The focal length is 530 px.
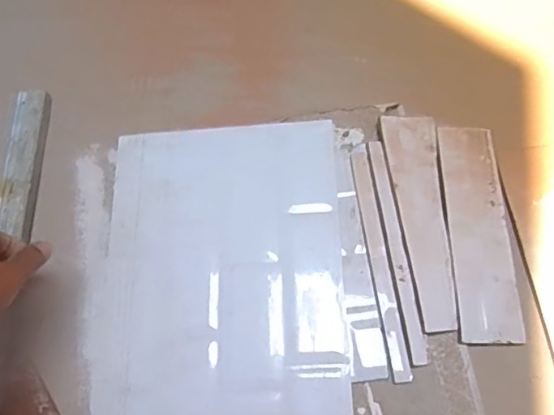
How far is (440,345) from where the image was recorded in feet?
1.78

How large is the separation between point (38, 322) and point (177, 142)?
0.801 ft

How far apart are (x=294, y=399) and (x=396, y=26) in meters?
0.48

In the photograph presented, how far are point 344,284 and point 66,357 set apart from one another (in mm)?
297

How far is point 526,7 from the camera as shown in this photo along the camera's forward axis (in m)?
0.75

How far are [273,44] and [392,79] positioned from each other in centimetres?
15.8

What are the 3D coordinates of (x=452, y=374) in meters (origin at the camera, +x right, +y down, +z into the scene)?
(0.175, 0.168, 0.532)

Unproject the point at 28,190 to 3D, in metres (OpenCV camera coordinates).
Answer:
(-0.284, -0.020, 0.609)

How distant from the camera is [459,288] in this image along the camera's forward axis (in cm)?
55.7

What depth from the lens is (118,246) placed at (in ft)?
1.90

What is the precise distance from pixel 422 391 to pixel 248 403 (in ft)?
0.55

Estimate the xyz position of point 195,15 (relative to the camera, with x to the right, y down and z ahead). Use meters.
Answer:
(-0.108, -0.254, 0.704)

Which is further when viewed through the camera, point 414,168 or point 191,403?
point 414,168

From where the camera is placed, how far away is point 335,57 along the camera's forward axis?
27.12 inches

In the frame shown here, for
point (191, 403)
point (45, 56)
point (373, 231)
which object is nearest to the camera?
point (191, 403)

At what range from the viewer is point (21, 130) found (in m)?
0.63

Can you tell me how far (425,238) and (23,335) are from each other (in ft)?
1.44

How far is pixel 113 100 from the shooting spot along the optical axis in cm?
66.0

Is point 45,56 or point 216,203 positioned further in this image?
point 45,56

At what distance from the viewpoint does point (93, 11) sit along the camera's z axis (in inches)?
27.72

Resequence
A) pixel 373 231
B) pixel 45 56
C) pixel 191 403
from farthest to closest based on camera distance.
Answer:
pixel 45 56, pixel 373 231, pixel 191 403

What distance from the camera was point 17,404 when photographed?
0.53 meters

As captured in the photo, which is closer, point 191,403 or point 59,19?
point 191,403
